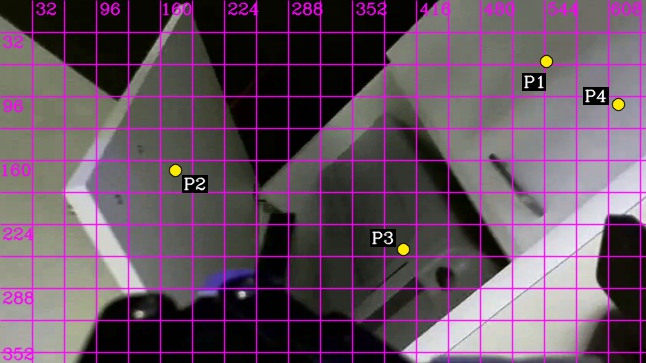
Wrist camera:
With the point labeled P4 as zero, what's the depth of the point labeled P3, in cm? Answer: I'd say 23.2cm.
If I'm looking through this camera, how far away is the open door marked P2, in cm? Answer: Estimated at 73.1cm.
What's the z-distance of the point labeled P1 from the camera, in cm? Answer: I'd say 73.6cm.
